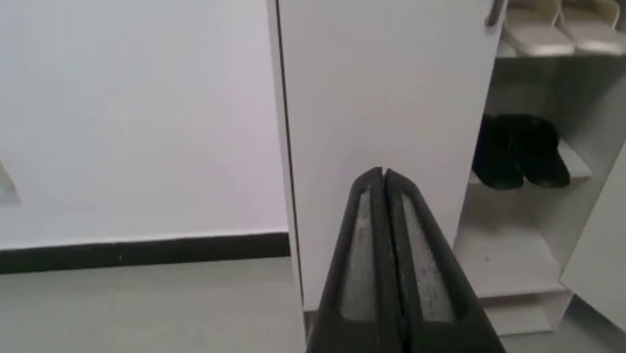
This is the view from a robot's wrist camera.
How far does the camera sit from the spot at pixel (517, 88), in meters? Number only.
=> 0.788
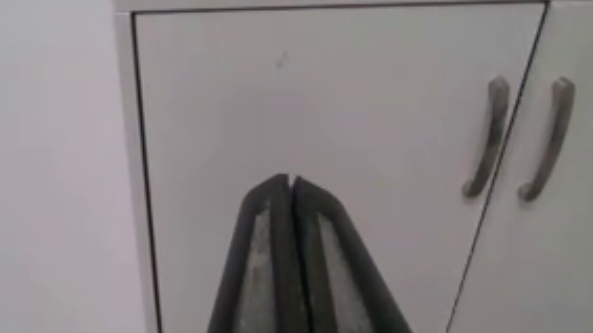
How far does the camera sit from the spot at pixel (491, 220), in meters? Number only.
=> 0.505
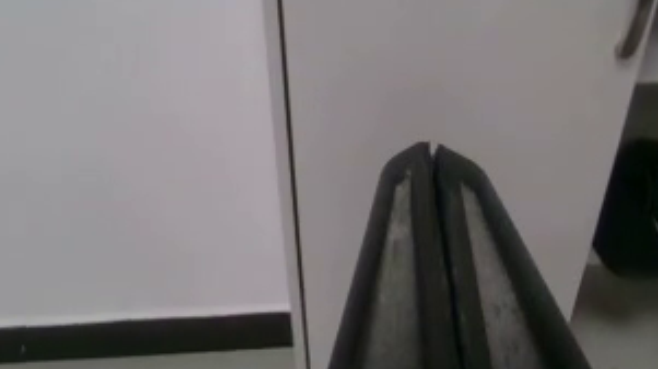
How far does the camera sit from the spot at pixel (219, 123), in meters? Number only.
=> 0.778
